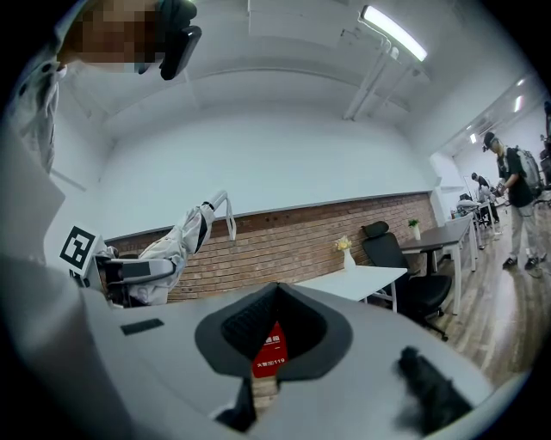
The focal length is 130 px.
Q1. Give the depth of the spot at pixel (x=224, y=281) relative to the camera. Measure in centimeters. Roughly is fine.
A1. It's about 103 centimeters away.

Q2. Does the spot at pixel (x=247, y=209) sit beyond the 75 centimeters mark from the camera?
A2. yes

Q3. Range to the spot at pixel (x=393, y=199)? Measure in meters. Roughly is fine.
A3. It's about 1.53 meters away.

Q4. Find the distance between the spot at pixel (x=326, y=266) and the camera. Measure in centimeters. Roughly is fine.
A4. Estimated at 117 centimeters.

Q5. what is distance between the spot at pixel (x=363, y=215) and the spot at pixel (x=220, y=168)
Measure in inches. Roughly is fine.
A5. Approximately 64 inches.

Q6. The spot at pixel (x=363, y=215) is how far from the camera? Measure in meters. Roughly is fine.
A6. Maybe 1.37 meters.

